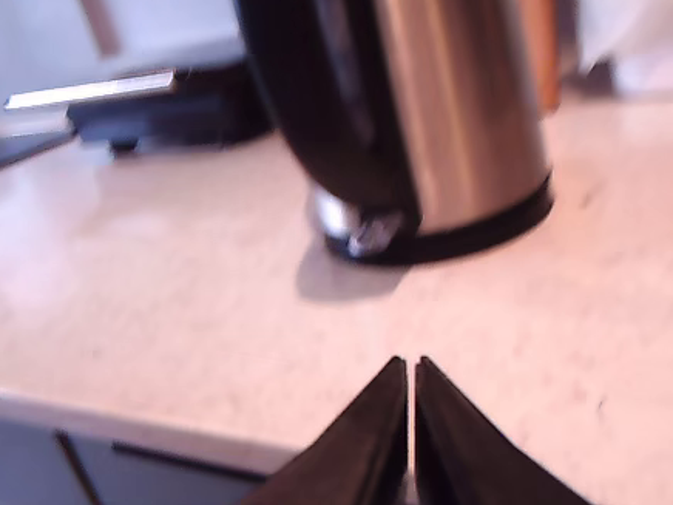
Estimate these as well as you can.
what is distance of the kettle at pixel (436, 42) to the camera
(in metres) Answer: 0.350m
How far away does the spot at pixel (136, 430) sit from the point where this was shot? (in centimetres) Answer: 33.1cm
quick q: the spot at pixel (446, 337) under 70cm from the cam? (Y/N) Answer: Y
